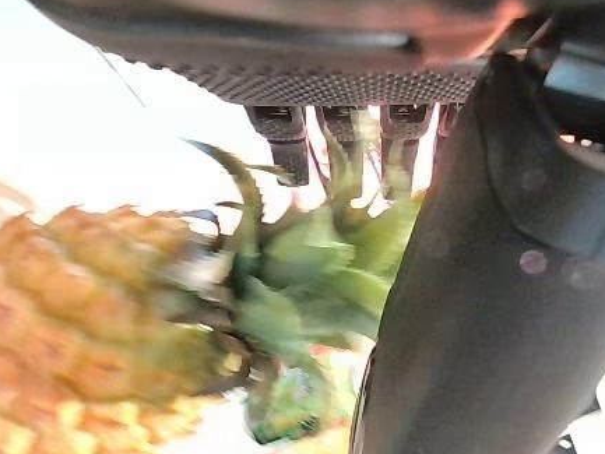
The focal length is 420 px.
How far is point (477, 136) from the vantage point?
0.054 m

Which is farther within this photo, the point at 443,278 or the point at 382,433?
the point at 382,433

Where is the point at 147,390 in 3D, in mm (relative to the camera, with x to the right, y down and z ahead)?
(-47, 51, 141)

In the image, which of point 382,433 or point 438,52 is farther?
point 382,433

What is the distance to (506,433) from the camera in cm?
7.1

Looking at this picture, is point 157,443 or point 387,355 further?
point 157,443

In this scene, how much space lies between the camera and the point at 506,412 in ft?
0.223

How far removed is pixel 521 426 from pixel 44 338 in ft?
0.433

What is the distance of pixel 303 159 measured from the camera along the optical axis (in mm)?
135

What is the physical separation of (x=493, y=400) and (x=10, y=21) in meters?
0.397

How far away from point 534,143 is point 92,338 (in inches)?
5.29

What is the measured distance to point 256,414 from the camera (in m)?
0.154

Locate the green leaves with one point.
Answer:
(313, 278)

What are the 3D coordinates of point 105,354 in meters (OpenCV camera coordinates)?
(-0.058, 0.038, 0.138)

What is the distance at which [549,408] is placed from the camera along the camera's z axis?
2.56 inches

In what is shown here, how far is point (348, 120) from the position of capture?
0.127 meters

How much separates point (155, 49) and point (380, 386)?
2.80 inches

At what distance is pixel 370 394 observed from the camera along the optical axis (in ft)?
0.294
